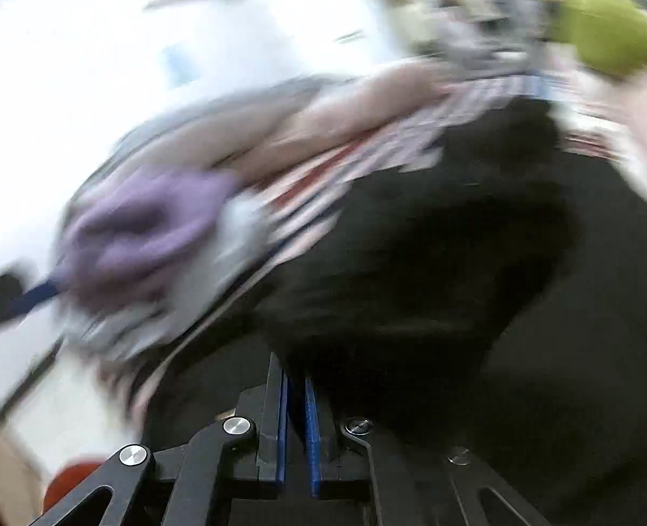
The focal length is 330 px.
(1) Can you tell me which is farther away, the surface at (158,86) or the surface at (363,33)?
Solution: the surface at (363,33)
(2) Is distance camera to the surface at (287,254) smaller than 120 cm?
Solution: yes
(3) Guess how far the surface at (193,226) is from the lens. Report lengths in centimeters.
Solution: 42.3 cm
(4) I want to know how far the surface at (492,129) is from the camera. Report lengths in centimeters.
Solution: 40.1 cm
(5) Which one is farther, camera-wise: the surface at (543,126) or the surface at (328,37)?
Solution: the surface at (328,37)
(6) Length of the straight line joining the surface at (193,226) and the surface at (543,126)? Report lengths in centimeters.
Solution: 53.4 cm
